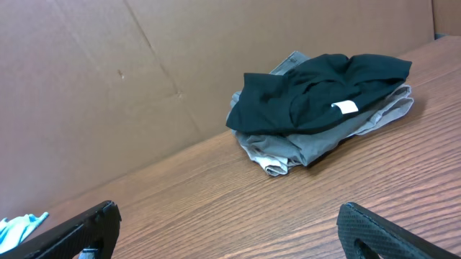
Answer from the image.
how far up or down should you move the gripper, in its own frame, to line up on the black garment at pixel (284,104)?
Shift 2.1 in down.
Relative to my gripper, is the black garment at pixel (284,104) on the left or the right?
Right, that's it.
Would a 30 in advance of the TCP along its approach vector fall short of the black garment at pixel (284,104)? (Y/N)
N
